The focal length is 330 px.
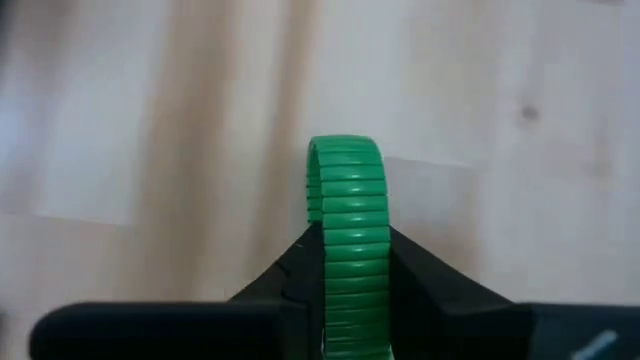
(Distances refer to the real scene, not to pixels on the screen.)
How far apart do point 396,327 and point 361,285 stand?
1.3 cm

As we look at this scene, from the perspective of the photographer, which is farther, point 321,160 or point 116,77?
point 116,77

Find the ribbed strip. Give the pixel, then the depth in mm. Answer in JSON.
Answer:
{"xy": [346, 262], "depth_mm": 84}

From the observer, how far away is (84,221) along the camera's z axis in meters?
0.113

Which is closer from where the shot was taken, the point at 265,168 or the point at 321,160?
the point at 321,160

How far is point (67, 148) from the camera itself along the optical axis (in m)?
0.114

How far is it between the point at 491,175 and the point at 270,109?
0.282ft

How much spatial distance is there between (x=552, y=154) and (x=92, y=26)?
0.177m

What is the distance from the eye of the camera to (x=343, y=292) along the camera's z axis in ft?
0.273

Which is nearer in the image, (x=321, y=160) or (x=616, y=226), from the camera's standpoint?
(x=321, y=160)

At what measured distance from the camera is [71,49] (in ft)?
0.379

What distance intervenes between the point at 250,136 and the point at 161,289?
2.44 inches

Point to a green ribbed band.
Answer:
[346, 195]

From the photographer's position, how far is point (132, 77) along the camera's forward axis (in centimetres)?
11.6

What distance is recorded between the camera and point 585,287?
12.2 cm

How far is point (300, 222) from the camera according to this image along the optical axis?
0.117 meters

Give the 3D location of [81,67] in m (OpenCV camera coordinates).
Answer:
(-0.085, -0.041, 0.115)

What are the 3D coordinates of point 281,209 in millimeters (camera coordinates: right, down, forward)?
(-14, 10, 117)

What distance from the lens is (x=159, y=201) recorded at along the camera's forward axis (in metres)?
0.115
